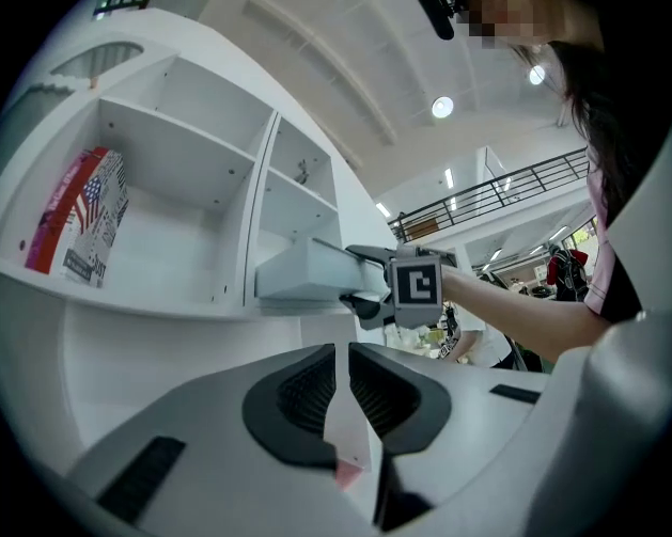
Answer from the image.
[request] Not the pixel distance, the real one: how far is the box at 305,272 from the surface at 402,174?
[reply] 5.70 meters
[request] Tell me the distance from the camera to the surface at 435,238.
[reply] 3.51 meters
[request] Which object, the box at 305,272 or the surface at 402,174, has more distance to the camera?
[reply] the surface at 402,174
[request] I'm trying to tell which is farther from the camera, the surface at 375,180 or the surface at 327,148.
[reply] the surface at 375,180
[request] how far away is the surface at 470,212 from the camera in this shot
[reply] 3.70 meters
